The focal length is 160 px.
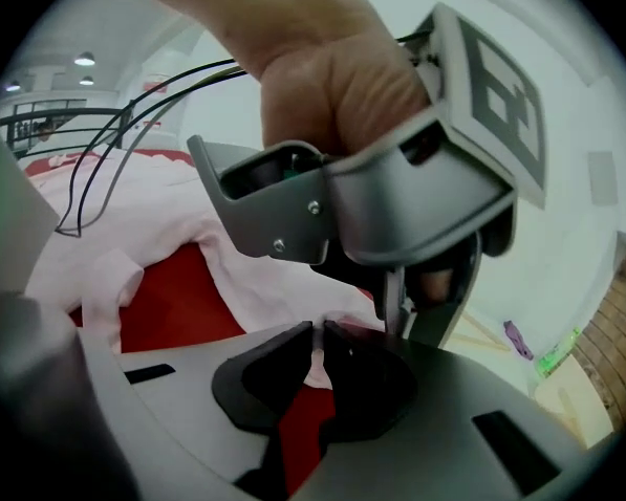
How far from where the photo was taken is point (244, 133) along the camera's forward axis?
51.1cm

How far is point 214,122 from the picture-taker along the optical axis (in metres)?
0.540

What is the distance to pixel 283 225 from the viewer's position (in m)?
0.076

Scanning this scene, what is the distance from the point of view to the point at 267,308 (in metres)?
0.147

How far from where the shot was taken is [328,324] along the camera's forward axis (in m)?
0.083

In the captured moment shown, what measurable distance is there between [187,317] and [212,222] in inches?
4.73

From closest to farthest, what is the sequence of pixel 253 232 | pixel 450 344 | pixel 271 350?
1. pixel 271 350
2. pixel 253 232
3. pixel 450 344

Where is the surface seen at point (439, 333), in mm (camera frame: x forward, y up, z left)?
(84, -59, -87)

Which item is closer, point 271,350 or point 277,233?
point 271,350

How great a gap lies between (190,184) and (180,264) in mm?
287

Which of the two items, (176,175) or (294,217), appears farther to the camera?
(176,175)

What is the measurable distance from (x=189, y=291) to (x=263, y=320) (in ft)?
0.250

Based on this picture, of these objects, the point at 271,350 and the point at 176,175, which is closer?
the point at 271,350

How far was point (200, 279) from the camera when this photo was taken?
5.64 inches

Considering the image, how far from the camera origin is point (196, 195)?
0.886 ft

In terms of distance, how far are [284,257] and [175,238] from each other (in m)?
0.153

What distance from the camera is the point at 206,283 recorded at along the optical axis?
0.470ft

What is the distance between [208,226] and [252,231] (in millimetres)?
144

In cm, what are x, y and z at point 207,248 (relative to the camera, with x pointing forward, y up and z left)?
(17.1, 0.1, 12.7)

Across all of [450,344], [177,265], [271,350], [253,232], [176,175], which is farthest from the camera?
[176,175]

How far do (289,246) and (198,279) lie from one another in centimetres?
12.5

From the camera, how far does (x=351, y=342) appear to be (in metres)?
0.062

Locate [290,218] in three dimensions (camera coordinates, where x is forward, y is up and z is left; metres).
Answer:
(0.074, 0.015, 0.011)
